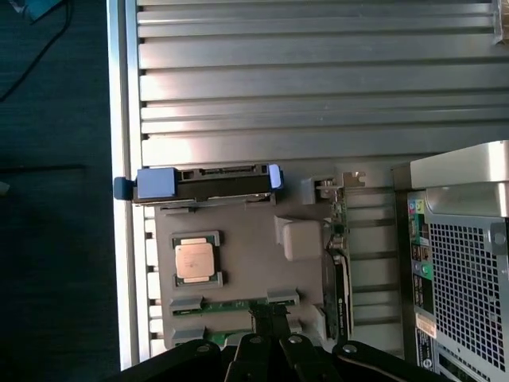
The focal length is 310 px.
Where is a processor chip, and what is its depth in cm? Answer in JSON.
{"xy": [193, 258], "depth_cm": 35.4}
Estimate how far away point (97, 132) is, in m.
1.236
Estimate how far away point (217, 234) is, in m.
0.359
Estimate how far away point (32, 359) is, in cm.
118.9
